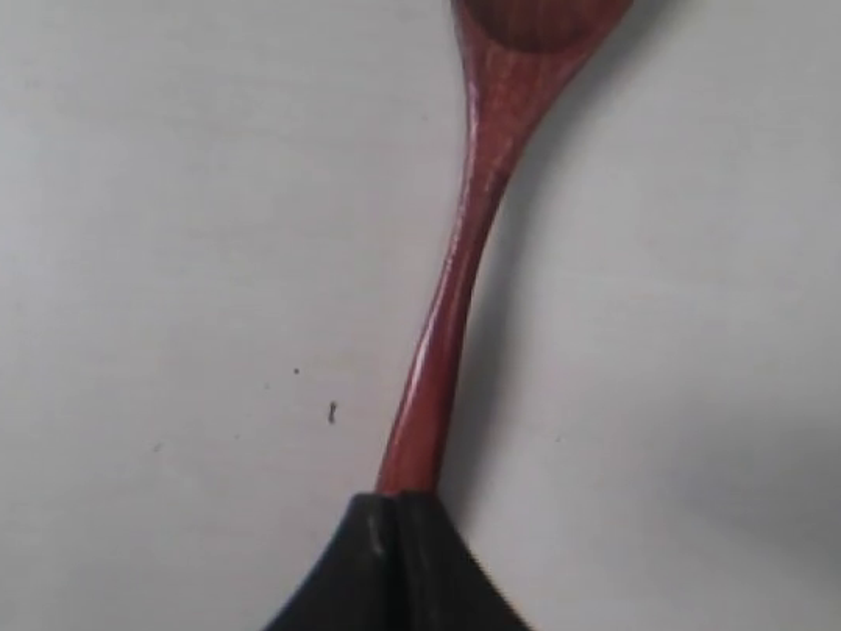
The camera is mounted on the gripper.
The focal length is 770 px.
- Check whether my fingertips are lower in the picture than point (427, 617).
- No
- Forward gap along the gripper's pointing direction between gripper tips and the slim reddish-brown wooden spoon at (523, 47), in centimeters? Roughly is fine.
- 6 centimeters
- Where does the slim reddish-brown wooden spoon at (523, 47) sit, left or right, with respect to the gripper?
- Right
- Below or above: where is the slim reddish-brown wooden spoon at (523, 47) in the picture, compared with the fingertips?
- Above
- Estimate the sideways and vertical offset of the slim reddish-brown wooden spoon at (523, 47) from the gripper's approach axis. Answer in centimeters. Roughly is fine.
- 3 centimeters right and 7 centimeters up
